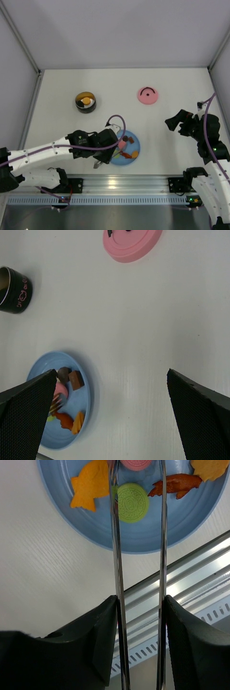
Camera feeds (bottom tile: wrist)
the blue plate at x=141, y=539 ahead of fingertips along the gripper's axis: 108 mm.
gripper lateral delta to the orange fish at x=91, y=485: 53 mm left.
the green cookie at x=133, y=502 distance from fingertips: 125 mm.
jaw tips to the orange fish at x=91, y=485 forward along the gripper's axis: 120 mm.
